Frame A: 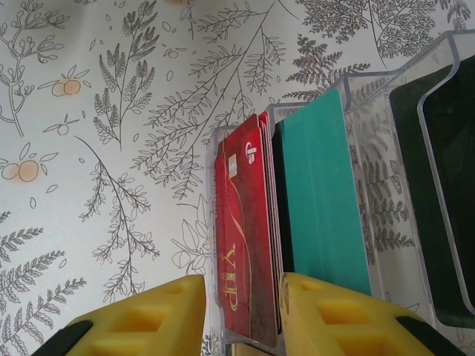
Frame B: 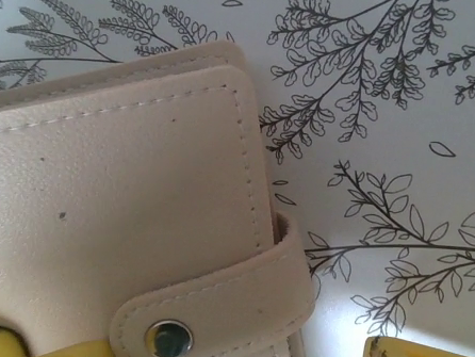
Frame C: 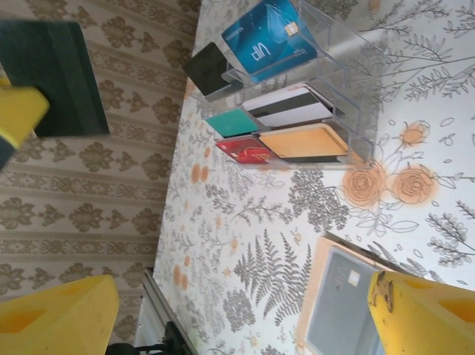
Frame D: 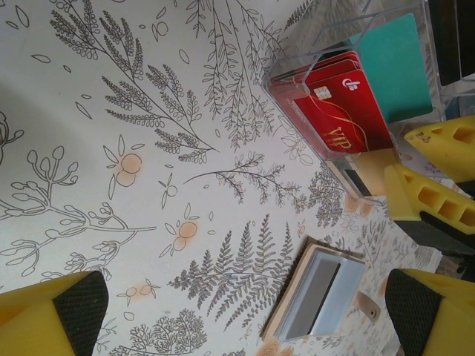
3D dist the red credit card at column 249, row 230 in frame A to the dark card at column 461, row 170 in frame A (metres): 0.078
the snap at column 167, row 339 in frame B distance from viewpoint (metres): 0.086
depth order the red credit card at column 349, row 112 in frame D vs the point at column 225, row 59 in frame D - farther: red credit card at column 349, row 112 in frame D
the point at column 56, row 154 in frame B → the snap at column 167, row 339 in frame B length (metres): 0.044
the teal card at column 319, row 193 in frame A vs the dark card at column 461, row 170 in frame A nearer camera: dark card
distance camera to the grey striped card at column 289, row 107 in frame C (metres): 0.247
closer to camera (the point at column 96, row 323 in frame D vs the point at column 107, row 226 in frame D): point at column 96, row 323 in frame D
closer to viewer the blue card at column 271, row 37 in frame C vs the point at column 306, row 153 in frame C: blue card at column 271, row 37 in frame C
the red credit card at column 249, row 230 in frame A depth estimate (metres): 0.124
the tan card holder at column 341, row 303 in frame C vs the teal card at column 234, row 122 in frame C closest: tan card holder
